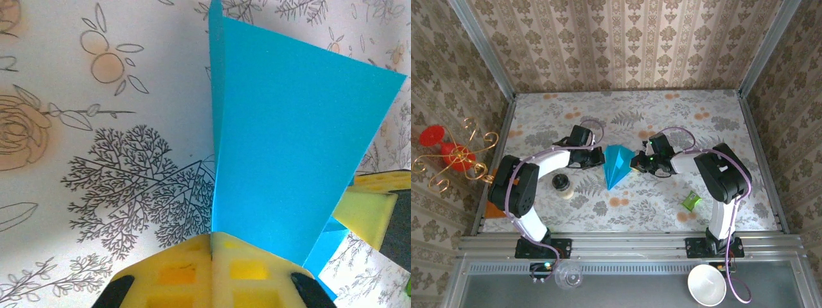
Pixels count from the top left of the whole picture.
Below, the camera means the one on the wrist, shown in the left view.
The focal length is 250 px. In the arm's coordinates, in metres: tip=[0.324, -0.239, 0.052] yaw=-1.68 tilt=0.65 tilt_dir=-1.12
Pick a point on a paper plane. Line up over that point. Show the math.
Paper plane: at (289, 147)
Going straight down, the gripper lands at: (172, 216)
Gap right in the picture ≈ 0.052 m
Gap up in the picture ≈ 0.033 m
Picture right, in the arm's axes = (cos(yaw), sin(yaw)) = (cos(-1.68), sin(-1.68)) = (-0.109, -0.994)
Picture up, in the arm's axes = (-sin(yaw), cos(yaw)) = (0.994, -0.109)
Move = gap right * picture right + gap up * picture up = 0.052 * (-0.109, -0.994) + 0.033 * (0.994, -0.109) = (0.027, -0.055) m
Goal = tip + move = (0.324, -0.239) + (0.027, -0.055) = (0.351, -0.294) m
Length of the move = sqrt(0.027^2 + (-0.055)^2) = 0.061 m
Lined up to begin with (within 0.02 m)? 0.061 >= 0.02, so no
